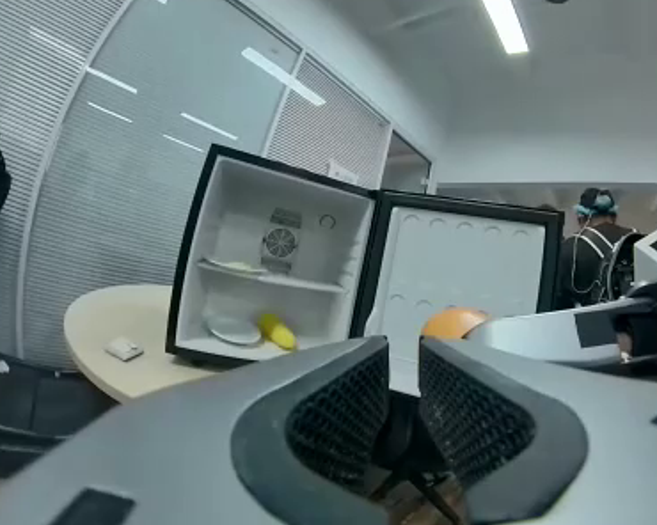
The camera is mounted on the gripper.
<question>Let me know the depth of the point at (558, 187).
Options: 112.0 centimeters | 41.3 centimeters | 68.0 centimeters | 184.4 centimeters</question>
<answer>184.4 centimeters</answer>
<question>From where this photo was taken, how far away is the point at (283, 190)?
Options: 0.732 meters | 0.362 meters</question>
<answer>0.732 meters</answer>
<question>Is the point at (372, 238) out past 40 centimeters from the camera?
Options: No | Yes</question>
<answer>Yes</answer>
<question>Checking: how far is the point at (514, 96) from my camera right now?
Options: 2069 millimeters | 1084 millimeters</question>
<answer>2069 millimeters</answer>
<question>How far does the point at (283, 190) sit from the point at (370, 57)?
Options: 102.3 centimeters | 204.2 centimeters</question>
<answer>204.2 centimeters</answer>
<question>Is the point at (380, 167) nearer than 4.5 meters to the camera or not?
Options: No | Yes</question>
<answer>Yes</answer>
